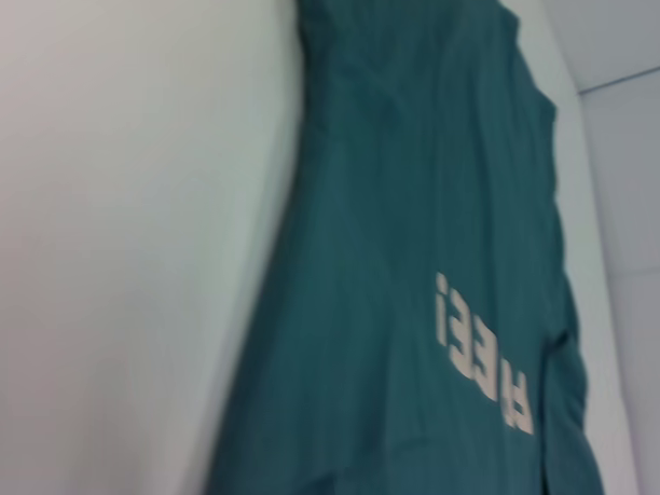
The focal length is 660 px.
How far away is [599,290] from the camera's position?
3.182ft

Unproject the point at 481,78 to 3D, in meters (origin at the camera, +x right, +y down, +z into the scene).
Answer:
(0.141, -0.159, 0.619)

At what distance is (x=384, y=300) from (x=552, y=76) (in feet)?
2.680

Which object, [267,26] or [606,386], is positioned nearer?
[267,26]

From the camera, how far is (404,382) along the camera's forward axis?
0.333 metres

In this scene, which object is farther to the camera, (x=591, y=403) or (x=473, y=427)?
(x=591, y=403)

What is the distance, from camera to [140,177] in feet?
0.697

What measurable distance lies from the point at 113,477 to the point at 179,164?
104mm

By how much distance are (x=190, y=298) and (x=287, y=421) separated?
2.33 inches

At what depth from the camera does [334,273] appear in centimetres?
29.4

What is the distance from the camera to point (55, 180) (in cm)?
18.3

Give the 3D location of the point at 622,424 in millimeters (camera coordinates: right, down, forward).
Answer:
(388, 235, 882)

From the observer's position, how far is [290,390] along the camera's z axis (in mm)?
245

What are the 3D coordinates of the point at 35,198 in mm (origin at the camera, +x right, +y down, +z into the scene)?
(-79, -13, 177)

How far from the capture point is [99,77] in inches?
8.12

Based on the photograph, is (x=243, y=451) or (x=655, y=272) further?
(x=655, y=272)

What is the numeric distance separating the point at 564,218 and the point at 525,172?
0.184 meters

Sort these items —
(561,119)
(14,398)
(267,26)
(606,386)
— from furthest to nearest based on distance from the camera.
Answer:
(561,119)
(606,386)
(267,26)
(14,398)

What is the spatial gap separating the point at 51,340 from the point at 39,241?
2.6cm

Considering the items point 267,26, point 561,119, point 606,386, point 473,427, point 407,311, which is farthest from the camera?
point 561,119

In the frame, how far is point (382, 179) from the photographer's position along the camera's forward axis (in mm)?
367

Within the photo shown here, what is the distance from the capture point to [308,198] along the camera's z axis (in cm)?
29.0

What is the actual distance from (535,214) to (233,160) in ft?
1.660
